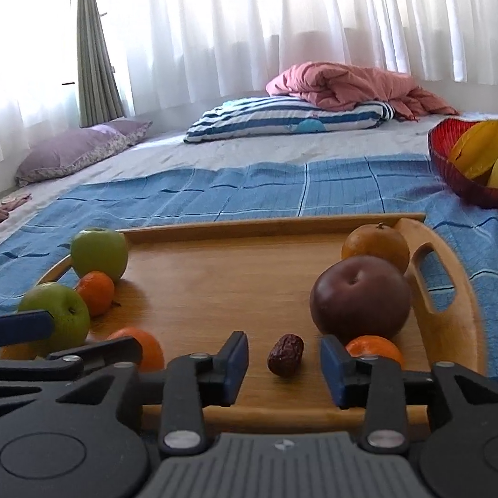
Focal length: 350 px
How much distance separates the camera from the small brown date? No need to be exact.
About 197 mm.
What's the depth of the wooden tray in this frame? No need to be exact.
About 343 mm.
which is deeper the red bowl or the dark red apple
The red bowl.
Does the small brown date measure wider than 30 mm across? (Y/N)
N.
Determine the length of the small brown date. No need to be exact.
About 27 mm.
